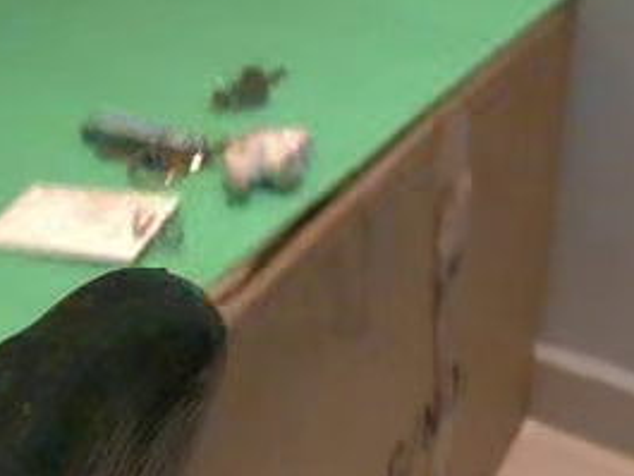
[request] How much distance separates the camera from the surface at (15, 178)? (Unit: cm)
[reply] 49.9
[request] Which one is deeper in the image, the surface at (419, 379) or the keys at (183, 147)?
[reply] surface at (419, 379)
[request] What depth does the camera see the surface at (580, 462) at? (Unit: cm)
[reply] 95.1
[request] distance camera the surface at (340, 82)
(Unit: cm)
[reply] 56.6
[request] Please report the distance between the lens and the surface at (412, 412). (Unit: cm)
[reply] 66.8
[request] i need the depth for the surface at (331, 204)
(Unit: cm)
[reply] 48.1
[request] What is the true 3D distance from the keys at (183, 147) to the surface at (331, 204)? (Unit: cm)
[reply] 8.1
